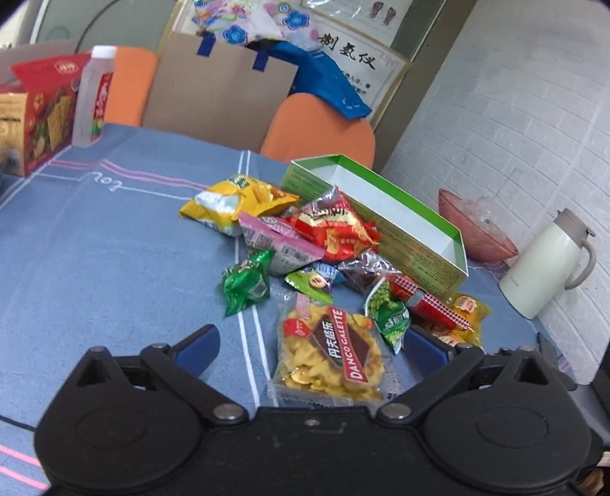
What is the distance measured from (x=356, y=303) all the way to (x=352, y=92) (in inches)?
34.31

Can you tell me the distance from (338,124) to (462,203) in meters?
0.419

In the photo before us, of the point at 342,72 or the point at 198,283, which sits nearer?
the point at 198,283

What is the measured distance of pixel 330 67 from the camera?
0.835m

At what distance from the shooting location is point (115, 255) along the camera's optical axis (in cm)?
19.6

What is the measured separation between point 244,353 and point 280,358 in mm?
30

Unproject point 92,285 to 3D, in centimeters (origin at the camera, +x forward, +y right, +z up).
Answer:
(16.5, -16.7, -1.8)

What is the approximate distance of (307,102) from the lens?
27.79 inches

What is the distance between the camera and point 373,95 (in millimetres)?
1002

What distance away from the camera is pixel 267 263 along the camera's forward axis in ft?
0.736

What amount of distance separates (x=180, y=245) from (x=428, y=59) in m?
1.220

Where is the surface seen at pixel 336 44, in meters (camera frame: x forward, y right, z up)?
(0.835, 0.085, 0.812)

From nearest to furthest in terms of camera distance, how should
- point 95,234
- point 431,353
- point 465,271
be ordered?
point 431,353
point 95,234
point 465,271

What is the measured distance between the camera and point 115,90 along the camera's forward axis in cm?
57.3

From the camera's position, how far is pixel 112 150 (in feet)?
1.031

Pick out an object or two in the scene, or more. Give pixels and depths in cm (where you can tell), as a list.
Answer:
- paper bag (221, 92): 67.7 cm
- white thermos jug (549, 263): 43.5 cm
- red snack carton (38, 115)
- pink bowl (477, 229): 50.4 cm
- blue tablecloth (95, 244): 19.3 cm
- plastic bottle (93, 95)

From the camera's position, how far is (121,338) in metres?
0.151

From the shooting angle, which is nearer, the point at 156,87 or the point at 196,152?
the point at 196,152
